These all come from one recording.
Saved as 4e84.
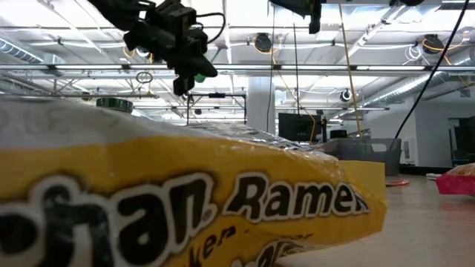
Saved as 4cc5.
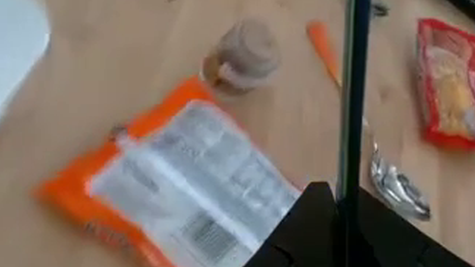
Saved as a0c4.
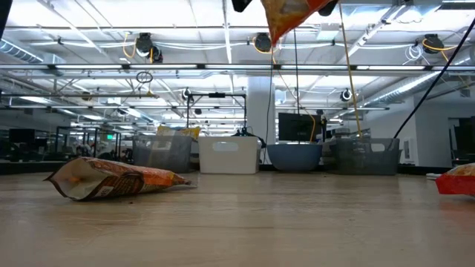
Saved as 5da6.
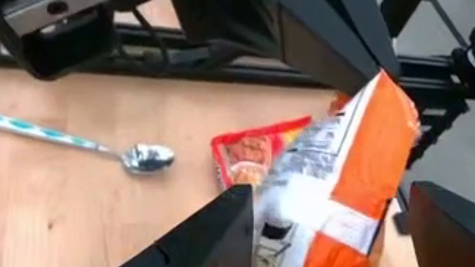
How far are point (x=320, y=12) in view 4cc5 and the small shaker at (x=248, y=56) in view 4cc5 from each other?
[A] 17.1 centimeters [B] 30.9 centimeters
[A] 17.1 centimeters
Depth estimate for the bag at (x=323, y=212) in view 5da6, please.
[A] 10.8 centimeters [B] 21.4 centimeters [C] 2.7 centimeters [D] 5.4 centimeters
[A] 10.8 centimeters
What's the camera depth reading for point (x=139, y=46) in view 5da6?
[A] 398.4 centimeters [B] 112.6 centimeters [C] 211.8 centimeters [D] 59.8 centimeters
[D] 59.8 centimeters
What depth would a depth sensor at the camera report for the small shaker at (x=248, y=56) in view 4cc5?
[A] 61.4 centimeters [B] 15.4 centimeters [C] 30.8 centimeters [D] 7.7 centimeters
[C] 30.8 centimeters
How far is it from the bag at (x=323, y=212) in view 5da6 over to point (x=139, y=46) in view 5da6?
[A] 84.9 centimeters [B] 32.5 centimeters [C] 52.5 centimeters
[C] 52.5 centimeters
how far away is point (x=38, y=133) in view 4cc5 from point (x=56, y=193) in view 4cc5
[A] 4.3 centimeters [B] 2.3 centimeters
[A] 4.3 centimeters
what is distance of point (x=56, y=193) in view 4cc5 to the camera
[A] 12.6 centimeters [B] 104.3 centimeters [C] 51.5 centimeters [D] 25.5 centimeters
[D] 25.5 centimeters
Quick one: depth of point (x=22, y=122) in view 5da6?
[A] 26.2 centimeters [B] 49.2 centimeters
[B] 49.2 centimeters
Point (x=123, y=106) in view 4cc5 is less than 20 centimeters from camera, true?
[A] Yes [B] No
[B] No
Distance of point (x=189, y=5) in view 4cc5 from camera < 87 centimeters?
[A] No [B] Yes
[B] Yes
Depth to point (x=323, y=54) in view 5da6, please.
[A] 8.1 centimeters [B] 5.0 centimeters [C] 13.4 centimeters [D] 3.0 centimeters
[C] 13.4 centimeters
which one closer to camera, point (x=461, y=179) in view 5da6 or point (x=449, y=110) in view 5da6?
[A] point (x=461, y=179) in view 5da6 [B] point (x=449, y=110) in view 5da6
[B] point (x=449, y=110) in view 5da6
